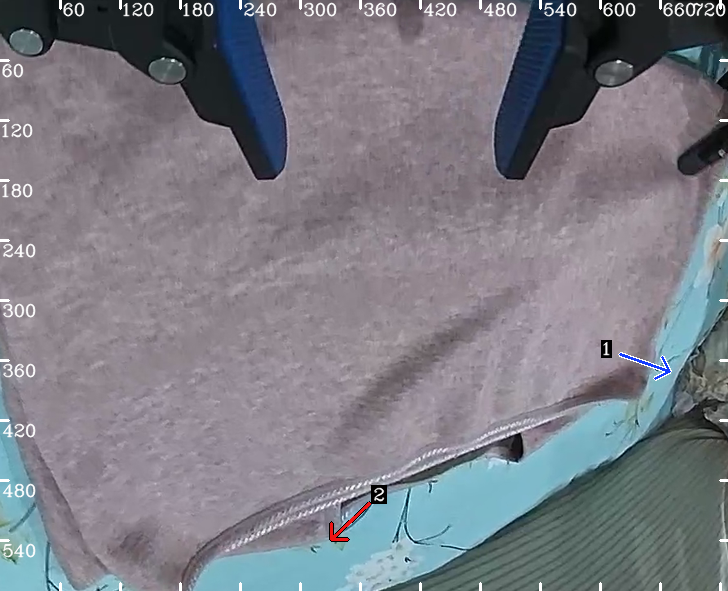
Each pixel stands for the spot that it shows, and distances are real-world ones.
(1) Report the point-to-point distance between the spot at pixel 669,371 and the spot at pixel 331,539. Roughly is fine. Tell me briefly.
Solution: Roughly 45 centimetres.
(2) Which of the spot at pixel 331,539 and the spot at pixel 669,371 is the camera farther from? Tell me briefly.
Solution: Looks like the spot at pixel 669,371.
